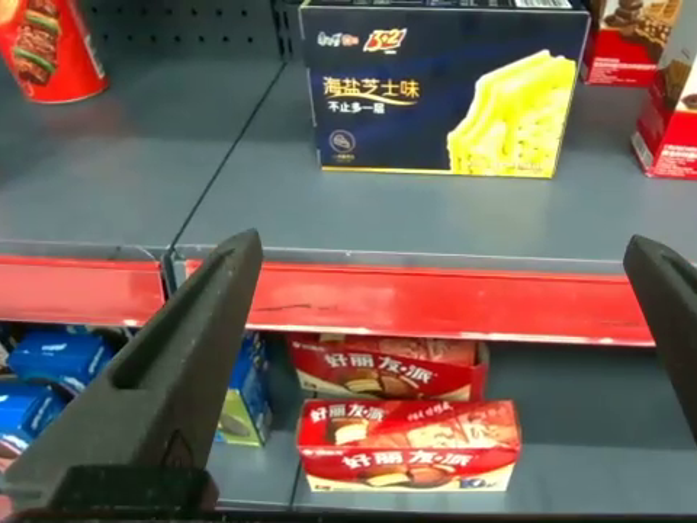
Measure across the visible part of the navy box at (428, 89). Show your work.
True span ≈ 16.7 cm
Edge pixels: (310, 89), (574, 89)
Span in pixels = 574 − 310 = 264 px
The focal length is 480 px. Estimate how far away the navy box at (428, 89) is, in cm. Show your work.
Distance from the camera = focal length × true span ÷ span in pixels = 480 × 16.7 ÷ 264 = 30.4 cm
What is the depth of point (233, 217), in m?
0.296
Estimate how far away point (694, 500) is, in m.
0.582
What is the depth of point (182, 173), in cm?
32.8
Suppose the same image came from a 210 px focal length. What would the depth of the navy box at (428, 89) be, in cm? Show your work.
Distance from the camera = focal length × true span ÷ span in pixels = 210 × 16.7 ÷ 264 = 13.3 cm
